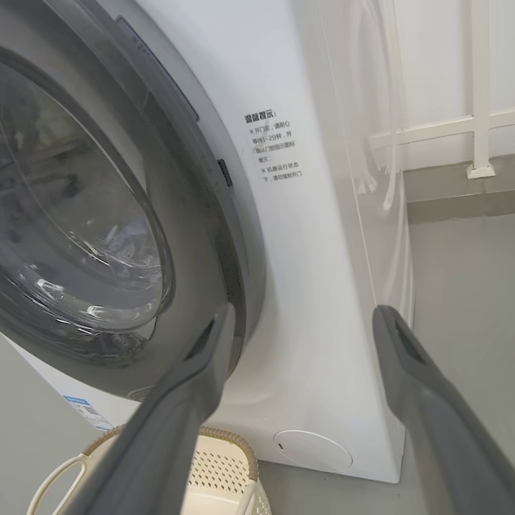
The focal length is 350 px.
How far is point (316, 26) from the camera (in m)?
0.208
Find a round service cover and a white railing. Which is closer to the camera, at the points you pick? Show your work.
Round service cover: pixel (311, 449), depth ≈ 43.2 cm
White railing: pixel (478, 121), depth ≈ 83.5 cm
Depths: 43.2 < 83.5
Closer: round service cover
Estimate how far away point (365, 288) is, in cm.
29.3
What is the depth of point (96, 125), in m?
0.222
